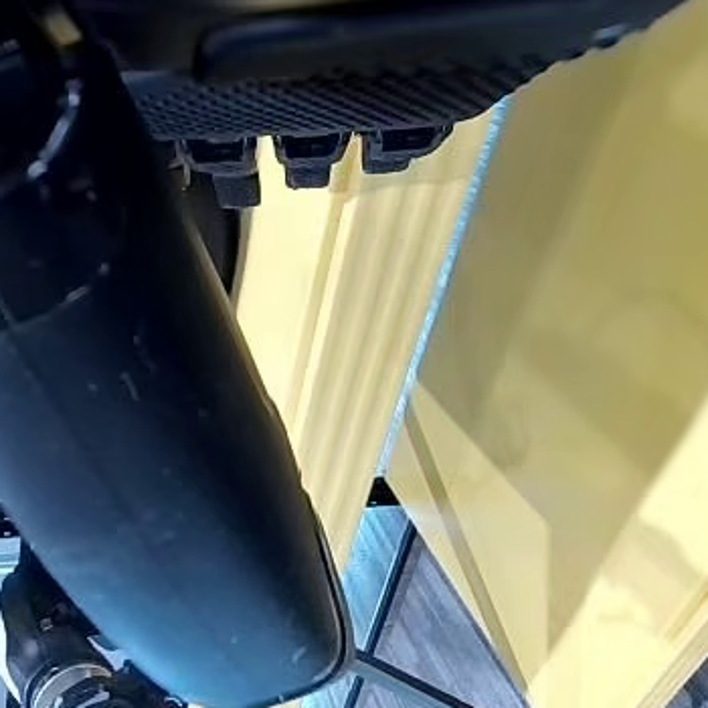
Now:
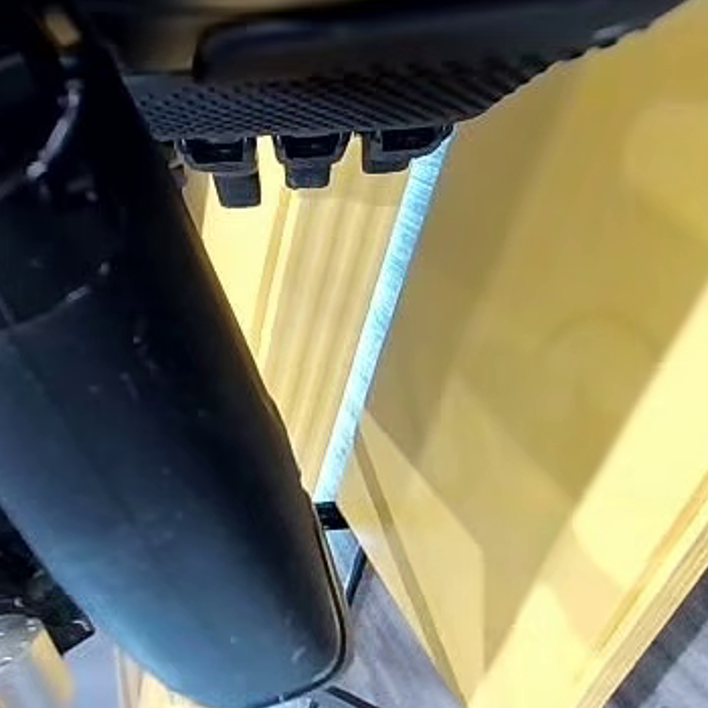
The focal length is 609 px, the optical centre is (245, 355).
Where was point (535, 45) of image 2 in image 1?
on the gripper
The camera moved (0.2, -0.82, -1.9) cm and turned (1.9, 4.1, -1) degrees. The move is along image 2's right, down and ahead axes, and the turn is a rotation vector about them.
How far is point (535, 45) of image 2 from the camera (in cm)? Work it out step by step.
Same point in image 1: it moves with the camera, so can't triangulate
Estimated depth ≈ 5.7 cm
